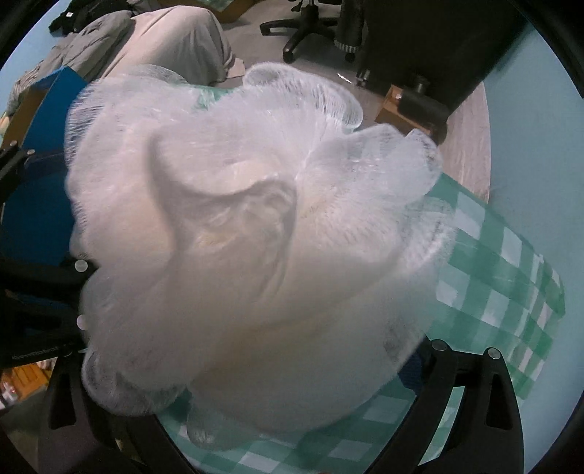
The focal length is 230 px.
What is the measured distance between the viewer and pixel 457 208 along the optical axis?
5.50 inches

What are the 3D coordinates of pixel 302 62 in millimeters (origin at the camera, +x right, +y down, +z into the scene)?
(102, -903, 909)

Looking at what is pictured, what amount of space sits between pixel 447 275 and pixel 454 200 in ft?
0.198

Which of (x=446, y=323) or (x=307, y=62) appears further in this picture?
(x=307, y=62)

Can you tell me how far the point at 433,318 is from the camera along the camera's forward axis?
13.6cm

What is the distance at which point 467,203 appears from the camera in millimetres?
139

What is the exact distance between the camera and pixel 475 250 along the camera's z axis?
0.135 metres

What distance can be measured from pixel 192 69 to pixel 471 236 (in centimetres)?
111.1

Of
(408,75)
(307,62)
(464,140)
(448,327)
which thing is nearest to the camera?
(448,327)

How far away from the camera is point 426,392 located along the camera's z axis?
46 millimetres

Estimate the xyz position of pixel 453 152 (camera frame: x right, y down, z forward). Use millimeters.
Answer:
(651, -322, 630)

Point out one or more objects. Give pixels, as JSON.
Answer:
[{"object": "mesh bath pouf", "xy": [252, 233]}]

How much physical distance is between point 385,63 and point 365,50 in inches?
3.79

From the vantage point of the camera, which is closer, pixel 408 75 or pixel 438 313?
pixel 438 313

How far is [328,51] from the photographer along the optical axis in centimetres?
89.8

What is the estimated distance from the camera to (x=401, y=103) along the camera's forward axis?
0.699 metres

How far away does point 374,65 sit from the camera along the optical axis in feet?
2.264

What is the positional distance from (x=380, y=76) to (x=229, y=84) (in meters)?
0.732
